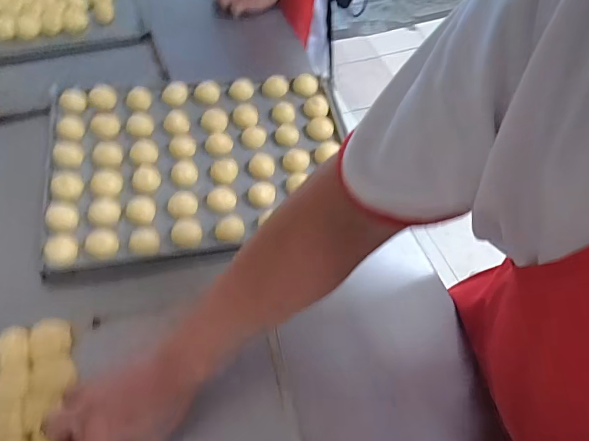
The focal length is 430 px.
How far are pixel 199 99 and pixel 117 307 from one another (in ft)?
1.187

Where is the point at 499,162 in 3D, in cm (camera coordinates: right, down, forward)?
(10.7, -3.1, 22.5)

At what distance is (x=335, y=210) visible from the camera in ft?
1.111

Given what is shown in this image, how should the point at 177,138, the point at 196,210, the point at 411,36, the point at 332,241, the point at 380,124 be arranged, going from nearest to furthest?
the point at 380,124, the point at 332,241, the point at 196,210, the point at 177,138, the point at 411,36

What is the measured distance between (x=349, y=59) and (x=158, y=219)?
1.939 m

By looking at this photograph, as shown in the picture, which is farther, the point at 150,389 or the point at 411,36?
the point at 411,36

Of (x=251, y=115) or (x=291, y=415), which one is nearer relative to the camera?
(x=291, y=415)

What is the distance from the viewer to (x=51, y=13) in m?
0.808

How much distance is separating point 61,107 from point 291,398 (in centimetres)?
55.4

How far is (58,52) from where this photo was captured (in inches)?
31.00

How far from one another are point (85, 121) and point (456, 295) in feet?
2.027

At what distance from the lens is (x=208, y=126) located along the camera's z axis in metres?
0.678

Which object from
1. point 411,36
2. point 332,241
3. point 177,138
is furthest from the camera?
point 411,36

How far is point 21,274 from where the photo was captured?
61.5cm

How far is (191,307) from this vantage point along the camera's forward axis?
0.512m

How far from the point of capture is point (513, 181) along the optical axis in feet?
0.753

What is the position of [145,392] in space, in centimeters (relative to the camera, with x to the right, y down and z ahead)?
(-13.7, 15.8, 39.5)

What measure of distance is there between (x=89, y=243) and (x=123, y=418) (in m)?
0.259

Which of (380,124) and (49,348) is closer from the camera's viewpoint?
(380,124)

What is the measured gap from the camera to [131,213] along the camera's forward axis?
603mm

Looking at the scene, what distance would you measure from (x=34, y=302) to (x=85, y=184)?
0.598 ft

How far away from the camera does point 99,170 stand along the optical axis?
629 millimetres

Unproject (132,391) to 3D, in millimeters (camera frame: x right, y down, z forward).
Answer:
(-148, 156, 393)
